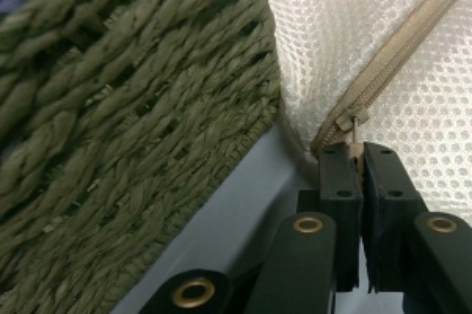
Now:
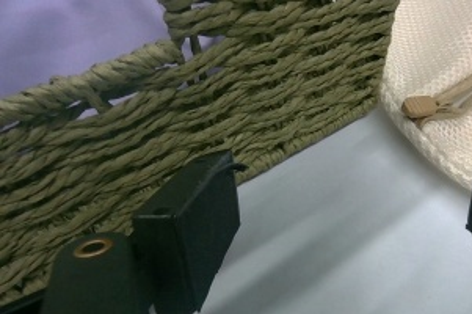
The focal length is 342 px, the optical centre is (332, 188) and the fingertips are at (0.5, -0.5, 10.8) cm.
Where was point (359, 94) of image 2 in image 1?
[252, 114]
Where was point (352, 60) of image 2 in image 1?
[216, 81]
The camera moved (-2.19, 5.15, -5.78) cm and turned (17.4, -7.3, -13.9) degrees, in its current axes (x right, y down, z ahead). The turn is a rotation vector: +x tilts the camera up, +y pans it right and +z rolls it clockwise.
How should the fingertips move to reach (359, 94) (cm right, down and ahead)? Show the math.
Match in image 1: (252, 114)
Lens distortion: small
Corrected for the turn = (252, 114) rotated by (-17.4, 7.3, 13.9) degrees = (305, 207)
Disparity in y = 207 - 94 = 113 px
Pixels from centre = 207 - 188 = 19 px
Depth = (focal length · move down - pixels from centre · move ahead) / disparity = (342 · 5.15 - 19 · (-5.78)) / 113 = (1761.3 - (-109.82)) / 113 = 1871.12 / 113 = 16.6 cm
Right of the camera = (x - centre x) · depth / focal length = (359 - 332) · 16.6 / 342 = 1.3 cm
Down from the camera = (y - centre y) · depth / focal length = (94 - 188) · 16.6 / 342 = -4.6 cm
Offset = (right, down, depth) - fingertips = (1.3, -4.6, 16.6) - (0.5, -0.5, 10.8) = (0.8, -4.1, 5.8) cm
Between the fingers? no
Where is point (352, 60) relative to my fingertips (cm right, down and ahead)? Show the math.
Match in image 1: (216, 81)
Lens distortion: small
Corrected for the turn = (216, 81) rotated by (-17.4, 7.3, 13.9) degrees = (282, 171)
Disparity in y = 171 - 60 = 111 px
Pixels from centre = 171 - 188 = -17 px
Depth = (focal length · move down - pixels from centre · move ahead) / disparity = (342 · 5.15 - (-17) · (-5.78)) / 111 = (1761.3 - 98.26) / 111 = 1663.04 / 111 = 15.0 cm
Right of the camera = (x - centre x) · depth / focal length = (352 - 332) · 15.0 / 342 = 0.9 cm
Down from the camera = (y - centre y) · depth / focal length = (60 - 188) · 15.0 / 342 = -5.6 cm
Offset = (right, down, depth) - fingertips = (0.9, -5.6, 15.0) - (0.5, -0.5, 10.8) = (0.4, -5.1, 4.2) cm
Between the fingers? no
